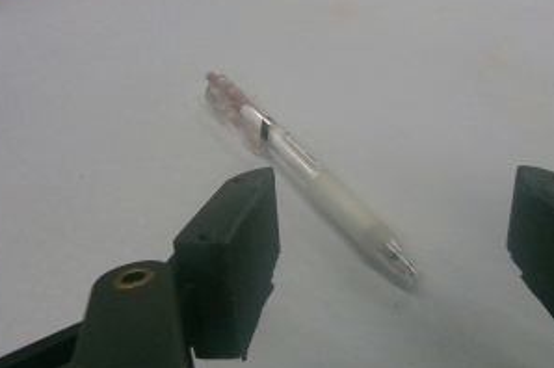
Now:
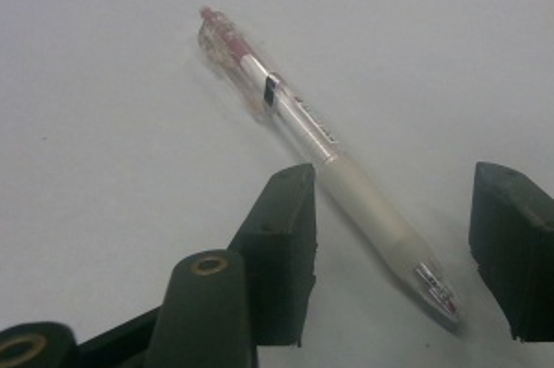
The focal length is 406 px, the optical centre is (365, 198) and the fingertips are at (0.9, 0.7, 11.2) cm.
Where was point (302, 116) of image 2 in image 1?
[291, 146]
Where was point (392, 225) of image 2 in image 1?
[361, 218]
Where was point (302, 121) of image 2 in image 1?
[291, 150]
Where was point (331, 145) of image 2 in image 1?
[314, 165]
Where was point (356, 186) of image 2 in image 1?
[335, 194]
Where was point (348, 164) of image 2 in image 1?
[327, 177]
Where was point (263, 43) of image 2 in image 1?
[258, 97]
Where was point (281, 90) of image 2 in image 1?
[273, 128]
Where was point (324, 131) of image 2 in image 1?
[308, 155]
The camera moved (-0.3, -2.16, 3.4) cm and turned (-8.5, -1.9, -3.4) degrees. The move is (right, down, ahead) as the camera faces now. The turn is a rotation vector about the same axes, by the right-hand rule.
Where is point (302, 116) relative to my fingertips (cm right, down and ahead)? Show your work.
Same point in image 1: (291, 146)
Lens distortion: small
Corrected for the turn = (291, 146) rotated by (8.5, 1.9, 3.4) degrees = (308, 80)
Disparity in y = 80 − 116 = -36 px
Pixels from centre = 80 − 198 = -118 px
Depth = (focal length × move down − pixels from centre × move ahead) ÷ disparity = (406 × (-2.16) − (-118) × 3.4) ÷ (-36) = (-876.96 − (-401.2)) ÷ (-36) = -475.76 ÷ (-36) = 13.2 cm
Right of the camera = (x − centre x) × depth ÷ focal length = (302 − 365) × 13.2 ÷ 406 = -2.0 cm
Down from the camera = (y − centre y) × depth ÷ focal length = (116 − 198) × 13.2 ÷ 406 = -2.7 cm
From the fingertips = (right, down, depth) − fingertips = (-2.0, -2.7, 13.2) − (0.9, 0.7, 11.2) = (-2.9, -3.4, 2.0) cm
If I closed now, would that point be between the fingertips? no
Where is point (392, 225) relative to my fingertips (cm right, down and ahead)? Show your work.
Same point in image 1: (361, 218)
Lens distortion: small
Corrected for the turn = (361, 218) rotated by (8.5, 1.9, 3.4) degrees = (375, 158)
Disparity in y = 158 − 225 = -67 px
Pixels from centre = 158 − 198 = -40 px
Depth = (focal length × move down − pixels from centre × move ahead) ÷ disparity = (406 × (-2.16) − (-40) × 3.4) ÷ (-67) = (-876.96 − (-136)) ÷ (-67) = -740.96 ÷ (-67) = 11.1 cm
Right of the camera = (x − centre x) × depth ÷ focal length = (392 − 365) × 11.1 ÷ 406 = 0.7 cm
Down from the camera = (y − centre y) × depth ÷ focal length = (225 − 198) × 11.1 ÷ 406 = 0.7 cm
From the fingertips = (right, down, depth) − fingertips = (0.7, 0.7, 11.1) − (0.9, 0.7, 11.2) = (-0.2, 0.0, -0.1) cm
If I closed now, would that point be between the fingertips? yes
